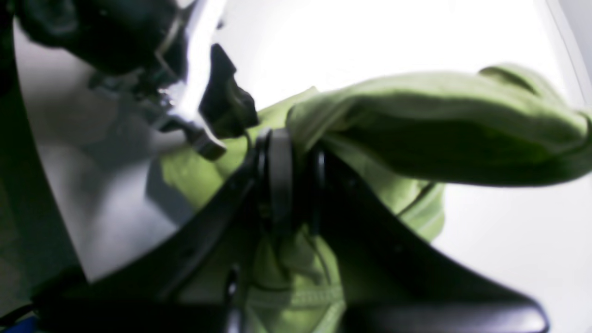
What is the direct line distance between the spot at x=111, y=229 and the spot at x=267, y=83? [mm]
Straight line: 189 mm.

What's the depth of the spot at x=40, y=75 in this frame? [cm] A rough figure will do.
Somewhere near 20 cm.

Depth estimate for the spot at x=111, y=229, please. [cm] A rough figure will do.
Around 21 cm.

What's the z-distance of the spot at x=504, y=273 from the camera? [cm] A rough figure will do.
The camera is 30 cm from the spot at x=504, y=273.

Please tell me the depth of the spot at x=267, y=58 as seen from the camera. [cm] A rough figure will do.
Somewhere near 25 cm.

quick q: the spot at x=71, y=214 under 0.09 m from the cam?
no

